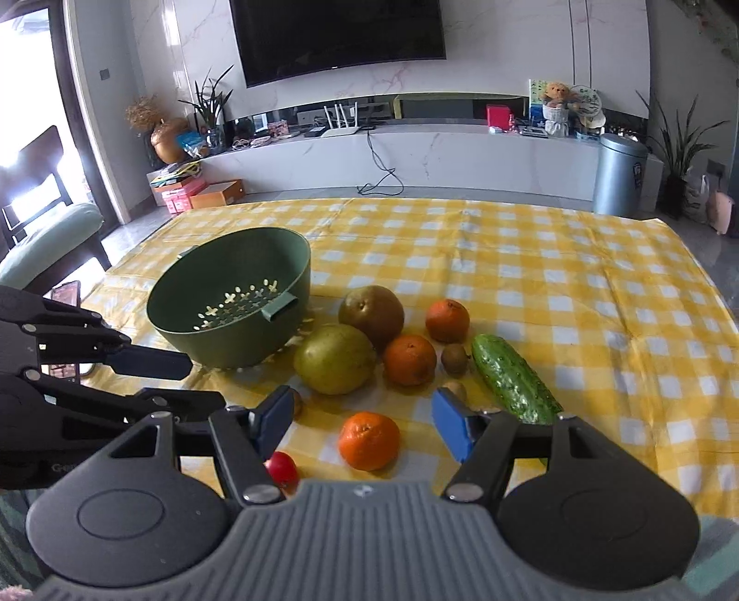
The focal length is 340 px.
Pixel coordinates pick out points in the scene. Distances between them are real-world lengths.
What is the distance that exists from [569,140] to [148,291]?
1.805m

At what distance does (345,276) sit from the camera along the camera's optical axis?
45.7 cm

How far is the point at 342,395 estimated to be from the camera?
1.016 ft

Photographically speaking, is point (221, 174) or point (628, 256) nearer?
point (628, 256)

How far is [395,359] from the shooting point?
0.968 ft

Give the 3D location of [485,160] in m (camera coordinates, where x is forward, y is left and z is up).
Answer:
(1.546, -0.606, 0.755)

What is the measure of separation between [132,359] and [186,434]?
0.114 m

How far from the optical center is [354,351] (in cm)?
27.7

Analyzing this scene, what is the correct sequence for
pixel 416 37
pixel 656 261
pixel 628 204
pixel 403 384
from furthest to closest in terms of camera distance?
pixel 416 37
pixel 628 204
pixel 656 261
pixel 403 384

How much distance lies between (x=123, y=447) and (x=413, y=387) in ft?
0.870

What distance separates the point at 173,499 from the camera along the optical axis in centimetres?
4.9

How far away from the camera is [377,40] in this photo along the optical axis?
140.1 centimetres

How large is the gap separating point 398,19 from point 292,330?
1786 mm

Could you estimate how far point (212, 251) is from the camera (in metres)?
0.423

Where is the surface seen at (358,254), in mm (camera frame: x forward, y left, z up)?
(495, 8, 81)

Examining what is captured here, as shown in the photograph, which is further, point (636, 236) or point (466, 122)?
point (466, 122)

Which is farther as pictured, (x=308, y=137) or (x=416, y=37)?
(x=308, y=137)

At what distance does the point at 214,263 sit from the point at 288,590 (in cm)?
44.9

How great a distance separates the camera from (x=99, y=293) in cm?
54.4

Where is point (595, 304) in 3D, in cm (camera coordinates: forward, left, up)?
(34.8, -27.7, 0.9)

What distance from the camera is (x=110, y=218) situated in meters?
2.232

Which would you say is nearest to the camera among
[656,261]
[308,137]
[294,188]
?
[656,261]

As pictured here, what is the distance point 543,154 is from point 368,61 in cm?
102.8
